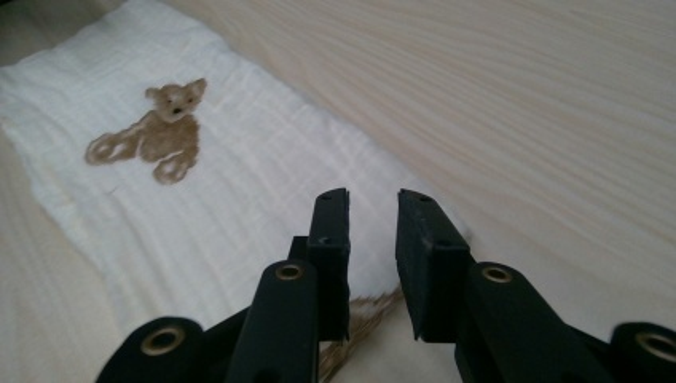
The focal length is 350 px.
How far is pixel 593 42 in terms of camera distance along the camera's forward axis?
22.4 centimetres

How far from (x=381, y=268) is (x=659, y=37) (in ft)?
0.786

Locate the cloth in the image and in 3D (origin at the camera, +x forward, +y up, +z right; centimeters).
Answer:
(239, 198), at (17.8, -0.4, -5.0)

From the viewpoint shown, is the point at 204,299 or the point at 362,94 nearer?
the point at 204,299

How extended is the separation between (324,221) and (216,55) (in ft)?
0.685

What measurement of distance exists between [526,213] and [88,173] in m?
0.234

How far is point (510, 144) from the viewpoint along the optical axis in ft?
0.605

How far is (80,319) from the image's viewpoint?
0.495 feet

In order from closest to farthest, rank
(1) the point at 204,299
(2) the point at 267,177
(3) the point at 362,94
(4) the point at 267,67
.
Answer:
(1) the point at 204,299, (2) the point at 267,177, (3) the point at 362,94, (4) the point at 267,67

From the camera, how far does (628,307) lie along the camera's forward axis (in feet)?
0.449

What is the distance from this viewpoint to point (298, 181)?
182mm

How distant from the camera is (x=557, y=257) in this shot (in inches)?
5.89

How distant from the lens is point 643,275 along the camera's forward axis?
0.470 feet

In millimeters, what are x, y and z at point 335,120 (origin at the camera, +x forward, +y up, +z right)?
(203, 41, -1)

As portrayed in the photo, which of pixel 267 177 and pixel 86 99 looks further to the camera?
pixel 86 99

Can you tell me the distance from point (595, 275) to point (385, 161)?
0.345 ft

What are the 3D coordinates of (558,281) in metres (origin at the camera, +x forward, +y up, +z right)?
(0.144, -0.038, 0.093)

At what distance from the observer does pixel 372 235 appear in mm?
161
